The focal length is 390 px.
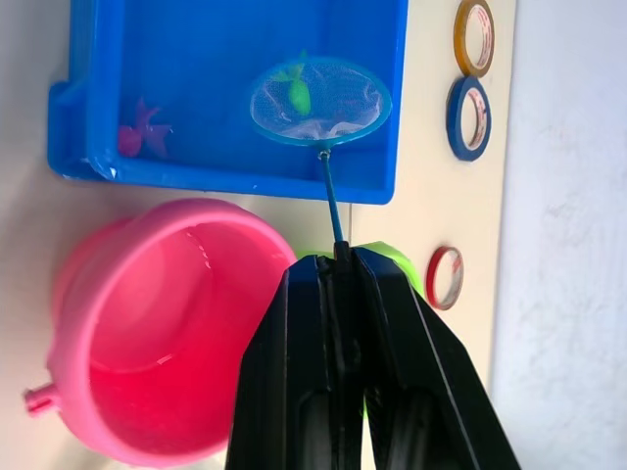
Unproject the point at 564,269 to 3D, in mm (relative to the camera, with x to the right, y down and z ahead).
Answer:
(415, 64, 627)

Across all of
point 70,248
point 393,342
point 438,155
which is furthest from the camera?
point 438,155

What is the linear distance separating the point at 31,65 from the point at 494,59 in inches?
23.38

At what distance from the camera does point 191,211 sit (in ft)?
0.54

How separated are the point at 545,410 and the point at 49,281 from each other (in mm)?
785

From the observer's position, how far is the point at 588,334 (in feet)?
2.02

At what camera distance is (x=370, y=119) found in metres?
0.19

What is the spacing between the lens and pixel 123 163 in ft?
0.52

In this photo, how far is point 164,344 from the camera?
0.23m

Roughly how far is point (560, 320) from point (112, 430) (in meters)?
0.70

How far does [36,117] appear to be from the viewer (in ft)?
0.62

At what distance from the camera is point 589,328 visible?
2.013ft

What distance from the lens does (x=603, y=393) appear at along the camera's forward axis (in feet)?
2.00

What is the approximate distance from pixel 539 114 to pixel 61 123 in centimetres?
67.5

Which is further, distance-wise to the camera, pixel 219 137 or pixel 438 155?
pixel 438 155

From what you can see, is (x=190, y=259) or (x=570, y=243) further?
(x=570, y=243)

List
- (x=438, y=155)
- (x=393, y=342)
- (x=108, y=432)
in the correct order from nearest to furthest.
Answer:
(x=393, y=342) → (x=108, y=432) → (x=438, y=155)

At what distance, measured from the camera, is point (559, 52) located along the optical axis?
59.5 centimetres

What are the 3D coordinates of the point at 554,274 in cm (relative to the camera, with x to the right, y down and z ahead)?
(40.5, 7.4, 63.8)

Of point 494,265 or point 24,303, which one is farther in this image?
point 494,265

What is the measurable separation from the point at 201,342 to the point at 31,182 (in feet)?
0.41

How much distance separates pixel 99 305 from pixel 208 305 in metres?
0.11

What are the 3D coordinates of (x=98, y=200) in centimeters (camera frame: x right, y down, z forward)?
(-11.8, -1.7, 20.9)
